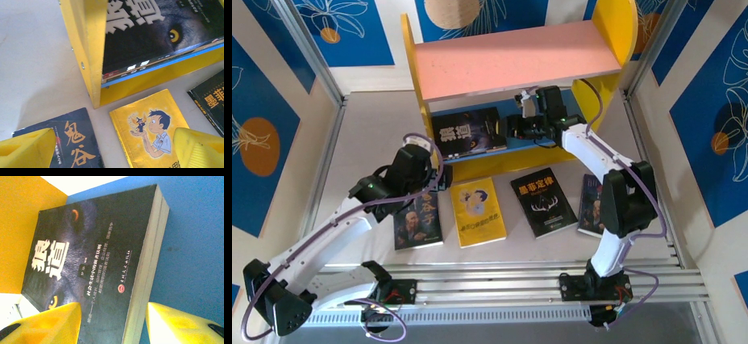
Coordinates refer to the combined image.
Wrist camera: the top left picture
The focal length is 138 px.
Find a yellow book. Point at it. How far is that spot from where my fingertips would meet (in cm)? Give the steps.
Where the fingertips would meet: at (114, 134), depth ≈ 9.4 cm
Yellow book: at (150, 132), depth ≈ 28.2 cm
Forward = object depth - fingertip depth = 28.2 - 9.4 = 18.8 cm
Right of the fingertips ≈ 7.8 cm
Down from the fingertips ≈ 6.6 cm
Straight-line distance = sqrt(forward^2 + right^2 + down^2) = sqrt(18.8^2 + 7.8^2 + 6.6^2) = 21.4 cm
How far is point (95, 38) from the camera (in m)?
0.090
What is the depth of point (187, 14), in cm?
19.5
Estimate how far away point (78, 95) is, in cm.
31.0
